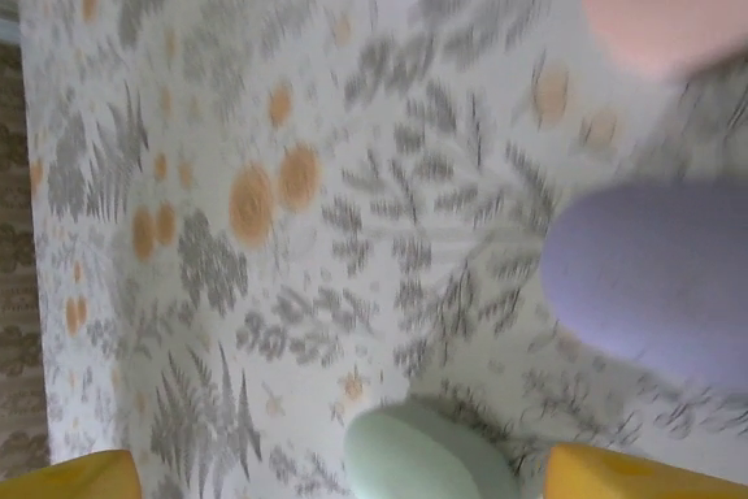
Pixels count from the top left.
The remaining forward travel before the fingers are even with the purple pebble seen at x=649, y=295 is 24 mm.
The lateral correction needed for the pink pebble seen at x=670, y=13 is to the right.
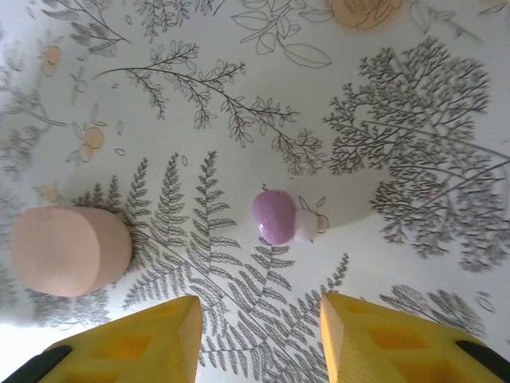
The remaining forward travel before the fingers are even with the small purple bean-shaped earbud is 35 mm.
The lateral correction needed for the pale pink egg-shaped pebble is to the left.
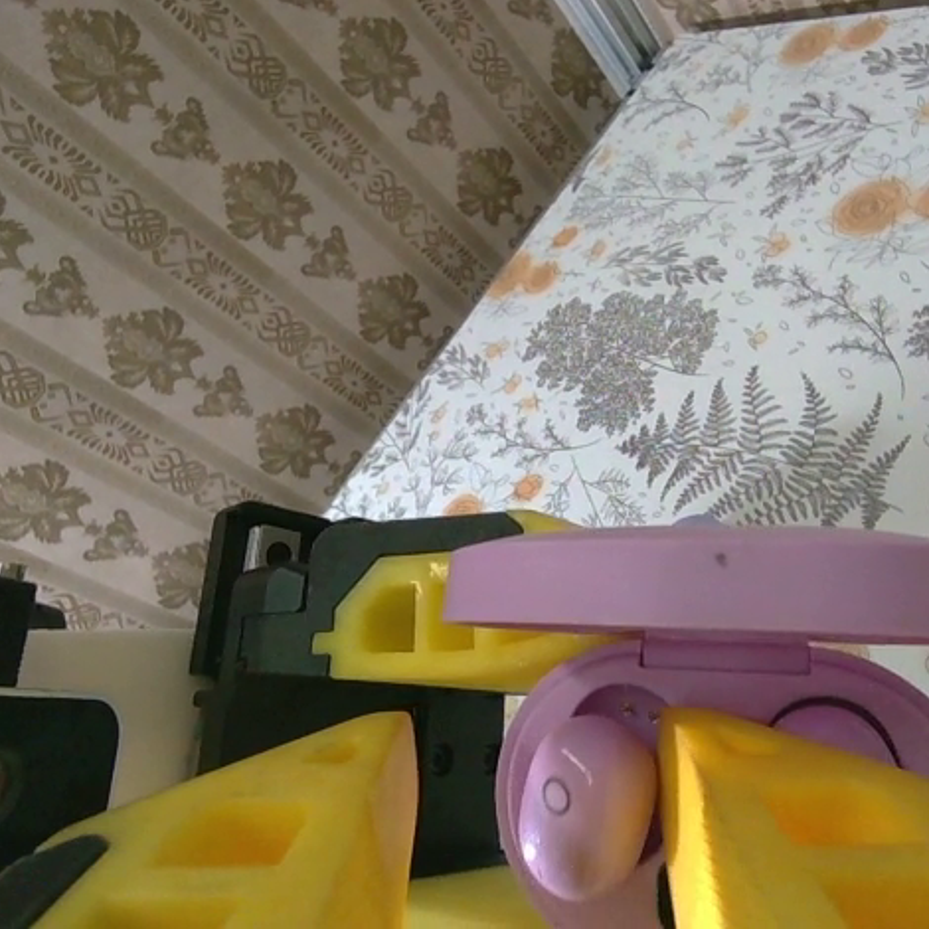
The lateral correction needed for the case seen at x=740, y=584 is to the right.
